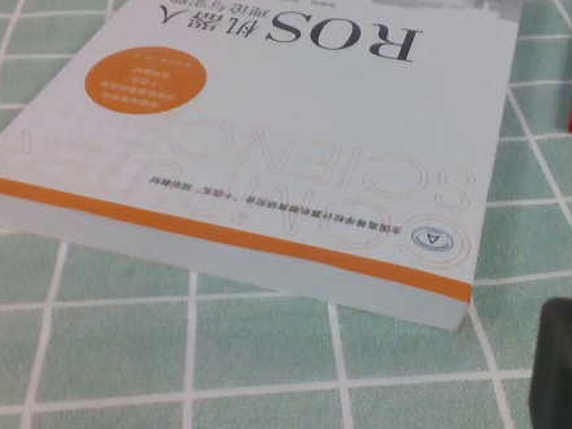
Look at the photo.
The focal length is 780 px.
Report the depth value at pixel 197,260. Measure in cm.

Approximately 28.2 cm

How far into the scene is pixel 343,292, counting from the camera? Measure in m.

Approximately 0.270 m

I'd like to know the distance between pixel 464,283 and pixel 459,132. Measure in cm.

Approximately 8.0 cm

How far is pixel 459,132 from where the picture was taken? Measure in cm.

Approximately 31.4 cm

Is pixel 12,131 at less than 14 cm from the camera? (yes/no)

No

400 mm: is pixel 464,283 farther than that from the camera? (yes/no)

No

